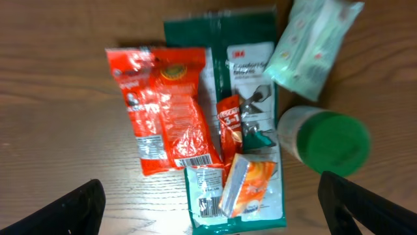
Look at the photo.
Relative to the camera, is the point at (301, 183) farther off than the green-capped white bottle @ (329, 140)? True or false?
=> true
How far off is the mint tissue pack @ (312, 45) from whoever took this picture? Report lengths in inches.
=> 10 in
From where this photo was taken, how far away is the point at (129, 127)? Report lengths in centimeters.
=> 28 cm
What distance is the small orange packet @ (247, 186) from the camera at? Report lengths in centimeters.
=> 24 cm
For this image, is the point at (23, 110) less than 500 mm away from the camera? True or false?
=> true
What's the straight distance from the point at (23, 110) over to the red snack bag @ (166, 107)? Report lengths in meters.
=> 0.19 m
